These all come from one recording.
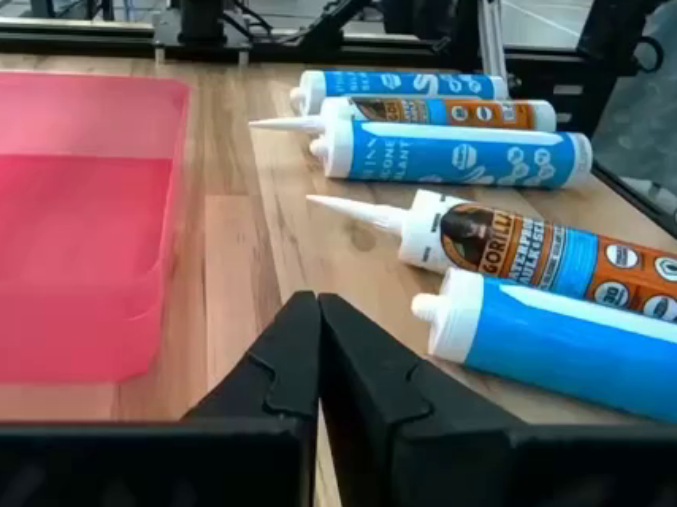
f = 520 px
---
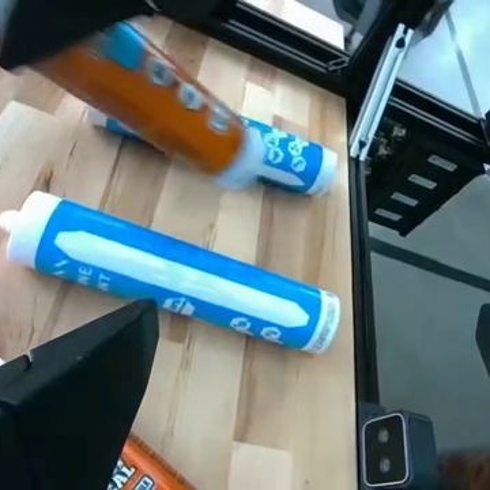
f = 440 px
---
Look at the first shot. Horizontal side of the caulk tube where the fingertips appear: left
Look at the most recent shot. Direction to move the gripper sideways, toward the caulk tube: left.
